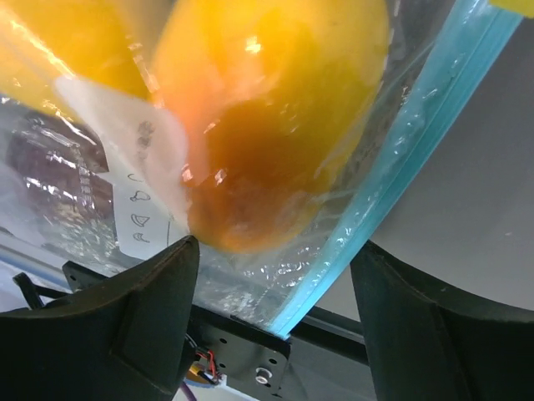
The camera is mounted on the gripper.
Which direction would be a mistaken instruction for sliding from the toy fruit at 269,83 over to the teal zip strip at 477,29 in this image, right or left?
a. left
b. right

a. left

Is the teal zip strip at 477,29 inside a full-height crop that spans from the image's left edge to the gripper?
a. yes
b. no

b. no

